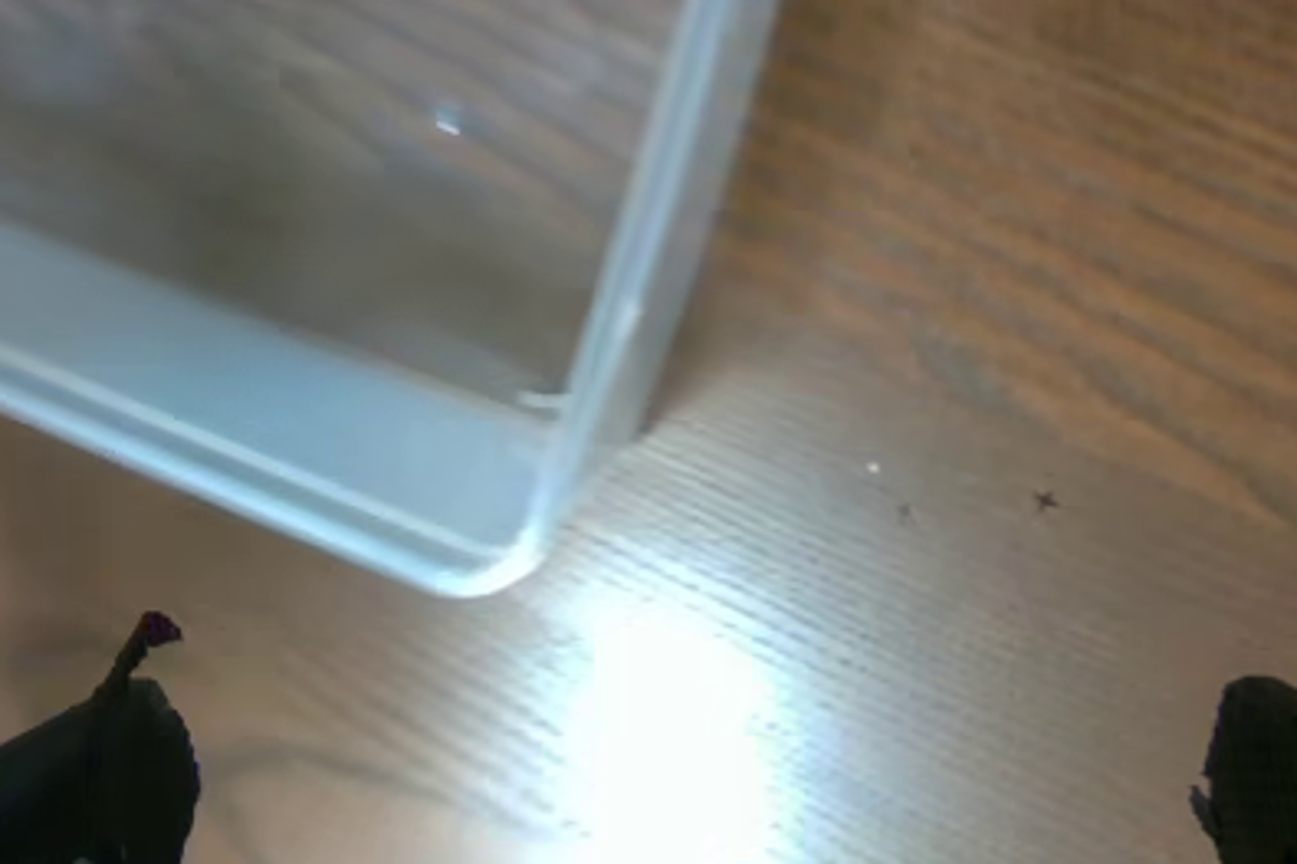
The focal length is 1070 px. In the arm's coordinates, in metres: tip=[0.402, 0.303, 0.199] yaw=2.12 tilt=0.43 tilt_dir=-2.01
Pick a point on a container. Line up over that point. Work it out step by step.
Container: at (198, 100)
Going straight down, the gripper lands at: (877, 452)
Error right in the image: about -0.216 m
Error up in the image: about 0.105 m
Image right, in the arm's axes = (cos(yaw), sin(yaw)) = (cos(2.12), sin(2.12)) = (-0.522, 0.853)
Image up, in the arm's axes = (-sin(yaw), cos(yaw)) = (-0.853, -0.522)
Move = error right * image right + error up * image up = -0.216 * (-0.522, 0.853) + 0.105 * (-0.853, -0.522) = (0.023, -0.239) m
Goal = tip + move = (0.402, 0.303) + (0.023, -0.239) = (0.425, 0.064) m
Length of the move = sqrt(0.023^2 + (-0.239)^2) = 0.240 m
Lined up already (within 0.02 m)? 0.240 >= 0.02, so no
